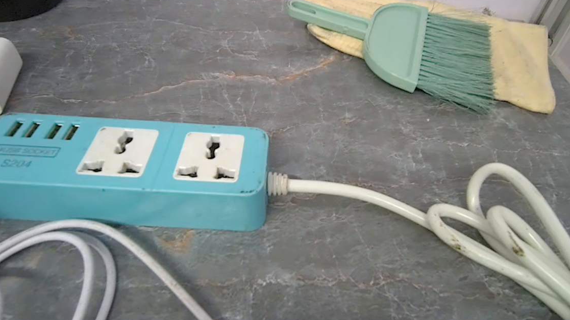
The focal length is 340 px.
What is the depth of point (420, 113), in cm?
27.3
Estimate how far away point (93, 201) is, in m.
0.178
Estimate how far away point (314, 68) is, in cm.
30.8
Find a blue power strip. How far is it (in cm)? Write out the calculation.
Location: (45, 166)
Edge pixels: (107, 221), (113, 119)
Apparent size = √((113 − 107)² + (221 − 119)²) = 102 px
Actual size ≈ 5.7 cm
Depth = focal length × actual size ÷ apparent size = 340 × 5.7 ÷ 102 = 19.0 cm
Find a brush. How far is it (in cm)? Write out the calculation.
Location: (426, 50)
Edge pixels: (287, 9), (492, 71)
Apparent size = √((492 − 287)² + (71 − 9)²) = 214 px
Actual size ≈ 19.2 cm
Depth = focal length × actual size ÷ apparent size = 340 × 19.2 ÷ 214 = 30.5 cm
